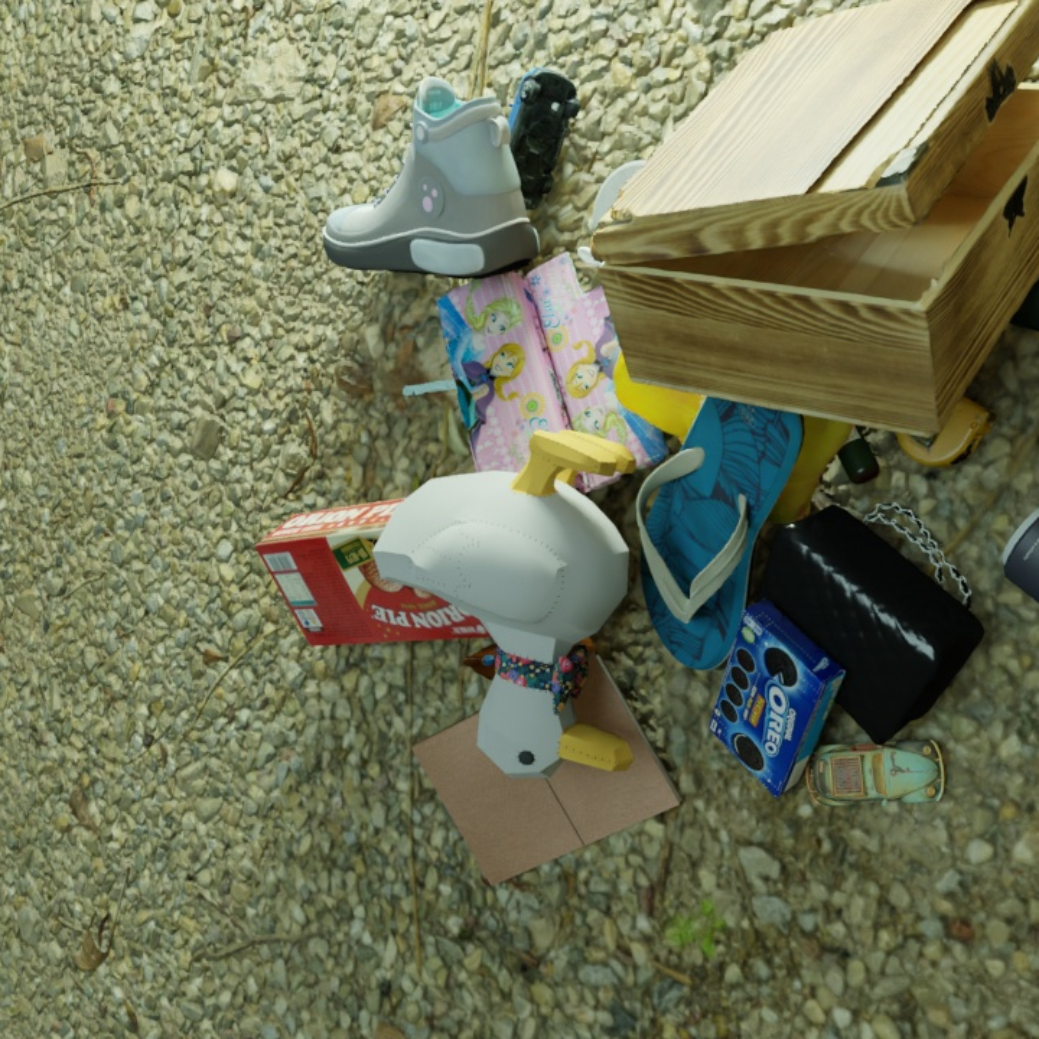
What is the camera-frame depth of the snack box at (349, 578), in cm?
115.9
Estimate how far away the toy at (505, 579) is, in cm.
101.1
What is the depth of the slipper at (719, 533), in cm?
97.2
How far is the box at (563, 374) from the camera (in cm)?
111.7
